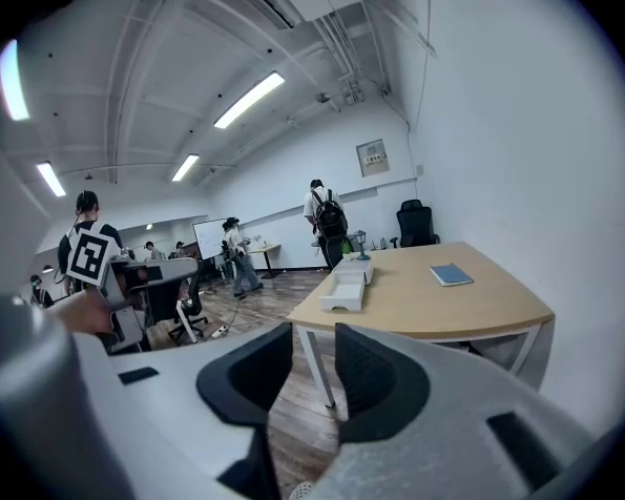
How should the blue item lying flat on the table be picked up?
It should be gripped gently by opposite edges, taking care not to bend it or scrape the tabletop.
Tell me if the point at (173,196) is beyond 1.7 m from the camera.
yep
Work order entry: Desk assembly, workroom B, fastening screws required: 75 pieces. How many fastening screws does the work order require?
75 pieces
depth from camera for the box at (348,288)
about 0.78 m
Let me know the depth of the point at (216,242).
about 3.77 m
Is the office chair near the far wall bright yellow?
No, the office chair near the far wall is black.
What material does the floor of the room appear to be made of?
The floor appears to be made of wood or a wood-effect material.
